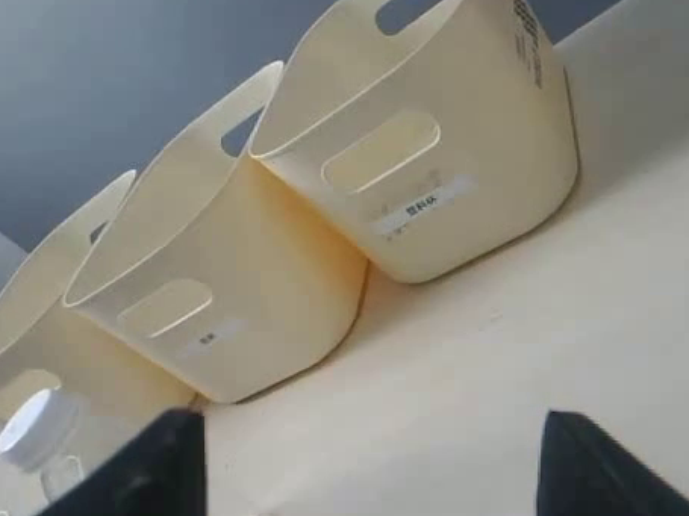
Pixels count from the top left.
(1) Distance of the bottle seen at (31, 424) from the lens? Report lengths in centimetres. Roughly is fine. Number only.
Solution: 36
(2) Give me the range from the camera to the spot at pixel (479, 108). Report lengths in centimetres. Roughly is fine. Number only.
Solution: 42
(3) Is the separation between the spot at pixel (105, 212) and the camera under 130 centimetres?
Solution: yes
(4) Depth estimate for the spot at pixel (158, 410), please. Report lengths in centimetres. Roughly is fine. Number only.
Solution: 61
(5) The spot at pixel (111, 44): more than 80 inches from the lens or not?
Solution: no
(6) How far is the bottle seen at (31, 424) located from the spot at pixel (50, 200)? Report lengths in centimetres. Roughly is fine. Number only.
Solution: 89
